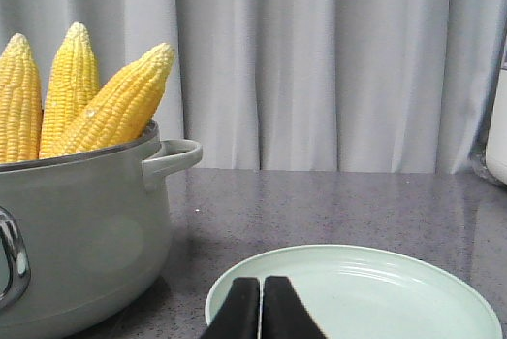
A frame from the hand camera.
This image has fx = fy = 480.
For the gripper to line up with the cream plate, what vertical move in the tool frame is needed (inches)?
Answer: Roughly 5.6 inches down.
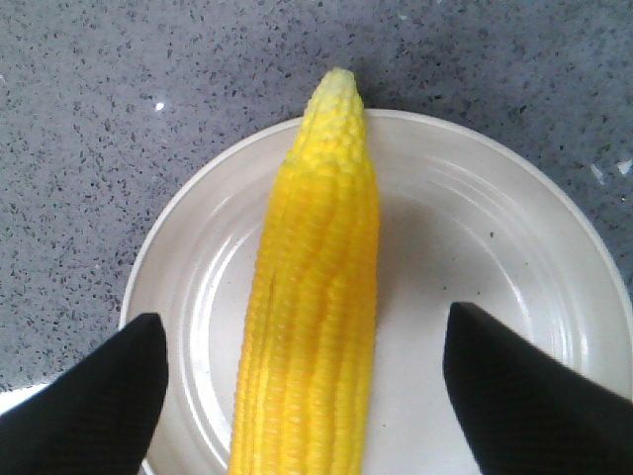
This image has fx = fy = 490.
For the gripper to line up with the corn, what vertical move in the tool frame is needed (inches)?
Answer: Roughly 1.3 inches down.
